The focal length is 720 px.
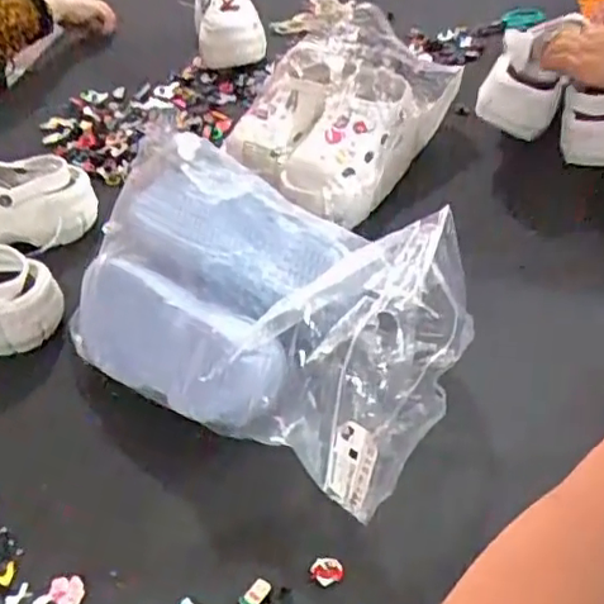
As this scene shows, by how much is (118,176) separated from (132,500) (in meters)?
0.55

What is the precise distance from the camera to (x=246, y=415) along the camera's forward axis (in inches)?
24.03

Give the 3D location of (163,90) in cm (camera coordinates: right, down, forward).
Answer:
(-22.0, -33.8, 119.6)

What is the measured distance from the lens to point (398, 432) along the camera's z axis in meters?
0.65

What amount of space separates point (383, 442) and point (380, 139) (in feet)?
1.45

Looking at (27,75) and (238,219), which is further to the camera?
(27,75)

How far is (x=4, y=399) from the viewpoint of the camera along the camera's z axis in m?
0.73

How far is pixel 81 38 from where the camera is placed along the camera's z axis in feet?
4.28

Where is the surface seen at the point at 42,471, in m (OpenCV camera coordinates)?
(-0.237, 0.156, 0.666)

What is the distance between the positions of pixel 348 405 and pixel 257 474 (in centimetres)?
10.5

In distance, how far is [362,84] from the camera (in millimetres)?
946

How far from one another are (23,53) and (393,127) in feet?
2.09

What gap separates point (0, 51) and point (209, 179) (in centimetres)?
63.8

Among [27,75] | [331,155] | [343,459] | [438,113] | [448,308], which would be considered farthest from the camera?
[27,75]

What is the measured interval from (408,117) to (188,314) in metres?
0.47

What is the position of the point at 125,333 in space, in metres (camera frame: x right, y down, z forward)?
(-0.166, 0.030, 0.691)

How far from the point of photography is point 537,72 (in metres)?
0.90

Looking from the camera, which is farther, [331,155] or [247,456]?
[331,155]

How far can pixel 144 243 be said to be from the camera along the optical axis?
73.4 centimetres

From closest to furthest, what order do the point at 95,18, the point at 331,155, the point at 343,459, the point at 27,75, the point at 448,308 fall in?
the point at 343,459 → the point at 448,308 → the point at 331,155 → the point at 27,75 → the point at 95,18

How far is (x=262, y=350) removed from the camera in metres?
0.62

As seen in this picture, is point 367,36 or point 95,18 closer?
point 367,36

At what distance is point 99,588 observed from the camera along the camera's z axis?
58.2 centimetres
